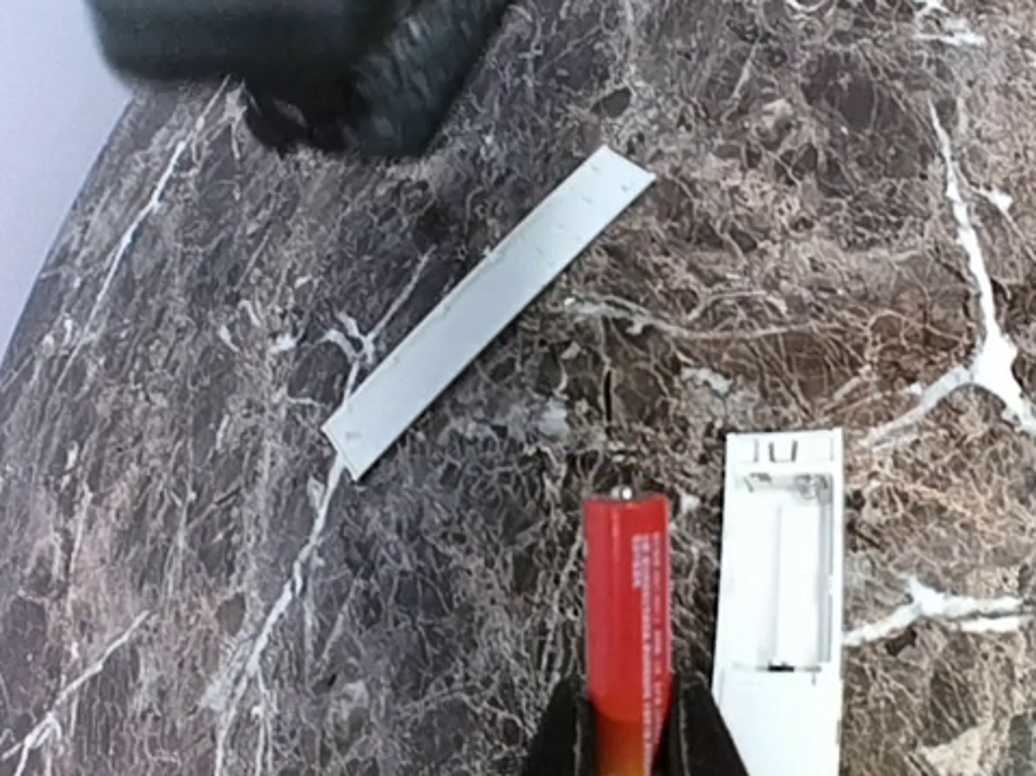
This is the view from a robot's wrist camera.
Input: What's the physical length of the strip near (606, 182)?
A. 15 centimeters
B. 21 centimeters
Output: A.
Input: Tell me the distance from the camera to the red battery near (626, 526).
A. 8 centimeters
B. 14 centimeters
C. 5 centimeters
D. 3 centimeters
Output: A.
